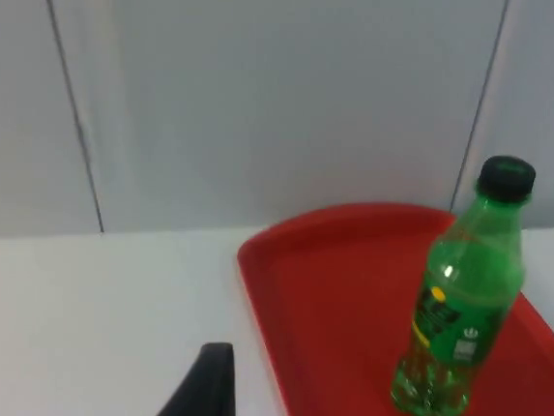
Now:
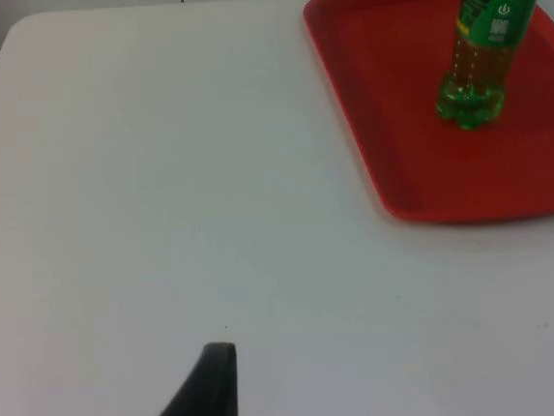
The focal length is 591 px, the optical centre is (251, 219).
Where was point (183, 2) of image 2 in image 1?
[101, 232]
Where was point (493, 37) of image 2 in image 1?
[459, 355]
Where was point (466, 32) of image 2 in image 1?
[426, 343]
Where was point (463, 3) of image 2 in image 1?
[421, 312]
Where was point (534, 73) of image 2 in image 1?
[495, 344]
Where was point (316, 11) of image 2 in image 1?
[252, 253]
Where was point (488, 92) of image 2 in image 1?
[452, 394]
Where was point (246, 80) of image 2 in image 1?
[169, 346]
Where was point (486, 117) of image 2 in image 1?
out of view
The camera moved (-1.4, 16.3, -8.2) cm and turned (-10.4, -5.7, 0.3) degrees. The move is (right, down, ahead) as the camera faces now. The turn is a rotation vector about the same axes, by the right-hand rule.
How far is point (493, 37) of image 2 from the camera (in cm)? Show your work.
Same point in image 1: (459, 355)
Lens distortion: small
Without the rotation = (459, 355) rotated by (10.4, 5.7, -0.3) degrees = (522, 247)
Disparity in y = 247 - 37 = 210 px
Pixels from centre = 247 - 219 = 28 px
Depth = (focal length * move down - pixels from centre * move ahead) / disparity = (591 * 16.3 - 28 * (-8.2)) / 210 = (9633.3 - (-229.6)) / 210 = 9862.9 / 210 = 47.0 cm
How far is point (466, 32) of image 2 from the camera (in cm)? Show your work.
Same point in image 1: (426, 343)
Lens distortion: small
Without the rotation = (426, 343) rotated by (10.4, 5.7, -0.3) degrees = (488, 235)
Disparity in y = 235 - 32 = 203 px
Pixels from centre = 235 - 219 = 16 px
Depth = (focal length * move down - pixels from centre * move ahead) / disparity = (591 * 16.3 - 16 * (-8.2)) / 203 = (9633.3 - (-131.2)) / 203 = 9764.5 / 203 = 48.1 cm
